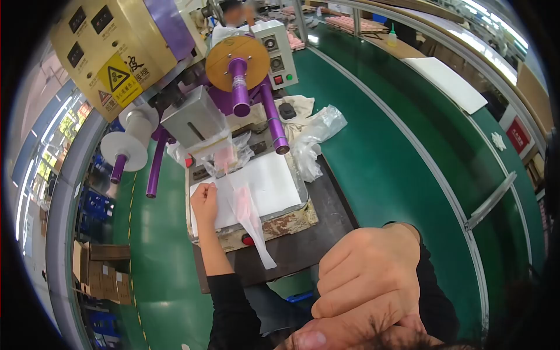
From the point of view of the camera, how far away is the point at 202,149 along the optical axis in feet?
1.477

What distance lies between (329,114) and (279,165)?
216mm

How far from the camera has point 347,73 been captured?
0.716m

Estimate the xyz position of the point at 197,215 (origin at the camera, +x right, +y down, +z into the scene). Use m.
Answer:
(-0.234, 0.114, 0.434)

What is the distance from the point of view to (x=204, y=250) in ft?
1.347

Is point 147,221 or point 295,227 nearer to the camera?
point 295,227

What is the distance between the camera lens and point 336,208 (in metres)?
0.518

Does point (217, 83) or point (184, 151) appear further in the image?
point (184, 151)

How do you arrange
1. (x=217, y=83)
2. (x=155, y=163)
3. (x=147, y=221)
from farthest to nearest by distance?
(x=147, y=221)
(x=155, y=163)
(x=217, y=83)

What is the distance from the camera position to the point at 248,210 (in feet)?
1.496

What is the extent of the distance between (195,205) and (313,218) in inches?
13.09

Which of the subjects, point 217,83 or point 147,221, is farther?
point 147,221

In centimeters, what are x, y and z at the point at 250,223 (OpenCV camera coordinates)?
(-8.7, 12.8, 43.5)

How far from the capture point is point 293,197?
469 mm

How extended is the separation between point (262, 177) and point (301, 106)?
12.55 inches

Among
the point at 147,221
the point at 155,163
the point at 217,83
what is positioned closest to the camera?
the point at 217,83

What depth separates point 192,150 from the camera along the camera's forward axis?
0.444m

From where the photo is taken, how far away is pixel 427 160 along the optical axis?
44.2 centimetres

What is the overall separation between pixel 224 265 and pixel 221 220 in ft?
0.427

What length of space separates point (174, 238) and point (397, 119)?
2.589m

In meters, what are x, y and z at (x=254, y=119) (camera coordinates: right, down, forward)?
(-0.112, -0.197, 0.633)

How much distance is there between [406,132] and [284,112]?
1.457 ft

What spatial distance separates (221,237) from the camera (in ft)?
1.549
